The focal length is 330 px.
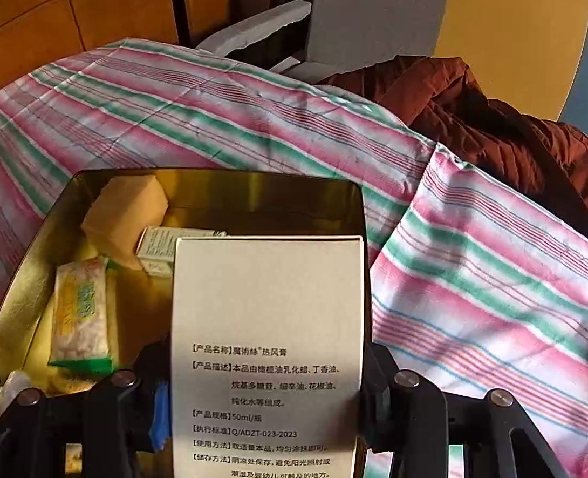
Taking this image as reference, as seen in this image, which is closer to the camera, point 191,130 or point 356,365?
point 356,365

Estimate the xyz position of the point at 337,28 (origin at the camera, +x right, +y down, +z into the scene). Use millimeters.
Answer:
(142, -615, 833)

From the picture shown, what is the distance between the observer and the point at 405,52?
775 millimetres

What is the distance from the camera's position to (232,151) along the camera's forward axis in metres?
0.371

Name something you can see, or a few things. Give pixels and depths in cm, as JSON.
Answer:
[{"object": "snack packet", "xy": [82, 314], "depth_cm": 22.3}, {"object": "small green-white carton", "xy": [163, 249], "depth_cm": 25.6}, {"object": "yellow sponge", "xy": [128, 214], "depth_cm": 25.1}, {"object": "rust-red jacket", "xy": [535, 141], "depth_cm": 39.8}]

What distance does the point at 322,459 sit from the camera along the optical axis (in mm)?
77

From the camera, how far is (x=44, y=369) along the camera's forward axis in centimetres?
21.4

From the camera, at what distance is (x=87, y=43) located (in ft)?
2.398

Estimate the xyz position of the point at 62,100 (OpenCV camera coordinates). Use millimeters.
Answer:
(-433, -263, 476)

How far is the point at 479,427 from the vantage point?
0.220 ft

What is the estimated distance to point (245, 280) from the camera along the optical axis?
8.7 centimetres

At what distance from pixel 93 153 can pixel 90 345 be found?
0.282 m

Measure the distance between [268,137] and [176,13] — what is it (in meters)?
1.006

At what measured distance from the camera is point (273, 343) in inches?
3.27

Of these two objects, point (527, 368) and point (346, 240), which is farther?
point (527, 368)

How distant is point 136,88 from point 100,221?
0.355m

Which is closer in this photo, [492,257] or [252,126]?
[492,257]

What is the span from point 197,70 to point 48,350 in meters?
0.481
